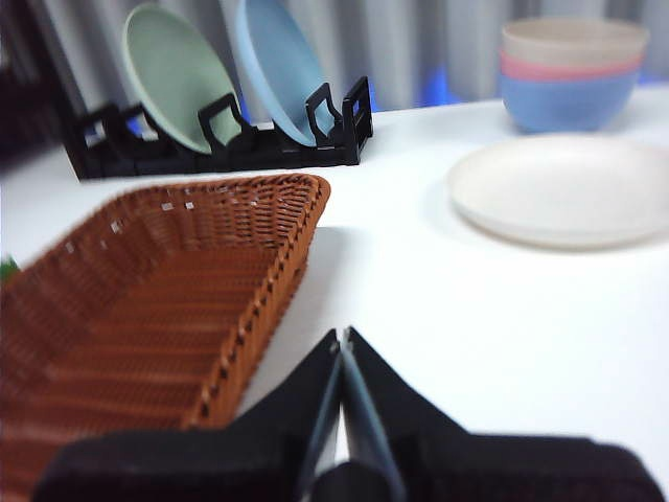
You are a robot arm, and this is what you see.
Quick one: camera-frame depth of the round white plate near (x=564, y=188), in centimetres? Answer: about 43.3 centimetres
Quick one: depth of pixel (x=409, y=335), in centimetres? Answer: about 30.3 centimetres
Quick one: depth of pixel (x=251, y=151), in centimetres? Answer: about 62.4 centimetres
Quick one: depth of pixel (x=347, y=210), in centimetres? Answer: about 47.6 centimetres
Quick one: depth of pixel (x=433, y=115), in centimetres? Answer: about 70.9 centimetres
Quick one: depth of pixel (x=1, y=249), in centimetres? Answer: about 51.7 centimetres
